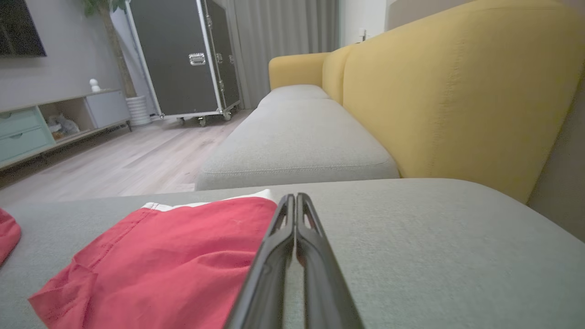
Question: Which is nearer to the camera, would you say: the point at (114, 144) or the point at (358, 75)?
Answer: the point at (358, 75)

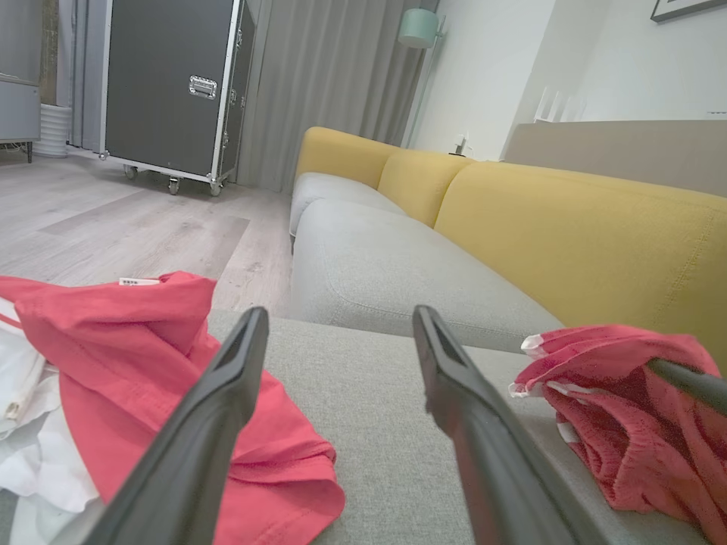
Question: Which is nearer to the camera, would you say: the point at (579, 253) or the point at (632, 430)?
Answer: the point at (632, 430)

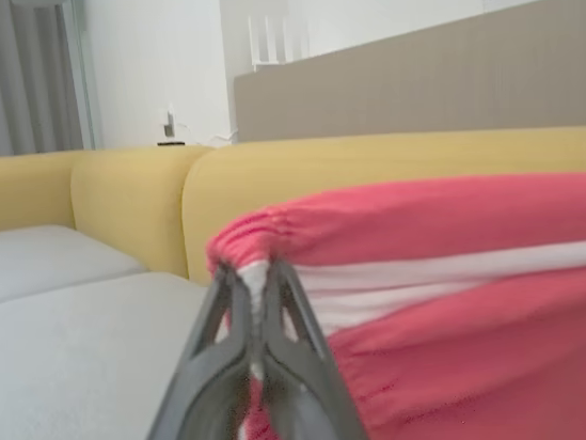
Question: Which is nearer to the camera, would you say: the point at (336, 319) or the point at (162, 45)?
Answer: the point at (336, 319)

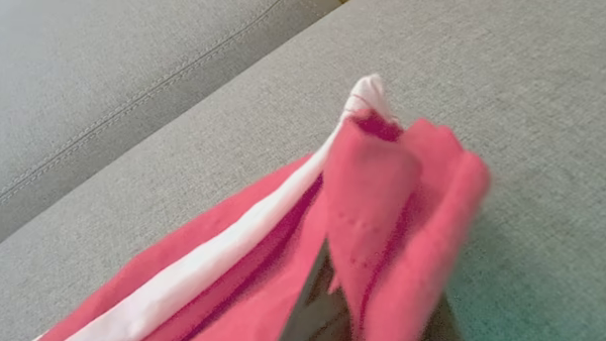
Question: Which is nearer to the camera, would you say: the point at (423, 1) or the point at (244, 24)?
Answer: the point at (423, 1)

